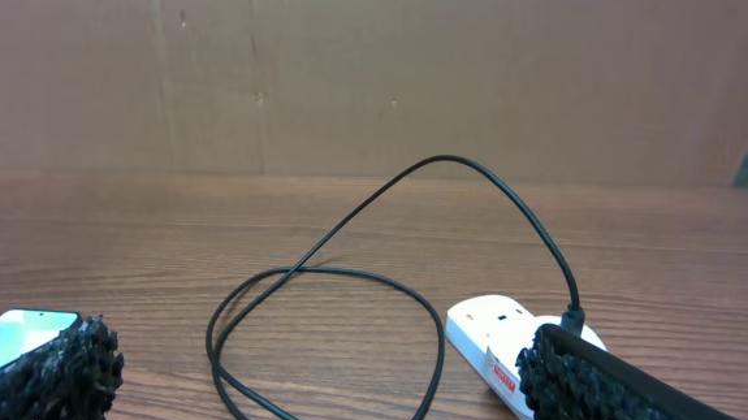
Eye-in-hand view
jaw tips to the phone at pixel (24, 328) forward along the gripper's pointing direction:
196 millimeters
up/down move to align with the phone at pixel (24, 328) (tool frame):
down: 179 millimeters
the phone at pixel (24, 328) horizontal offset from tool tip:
left: 255 millimeters
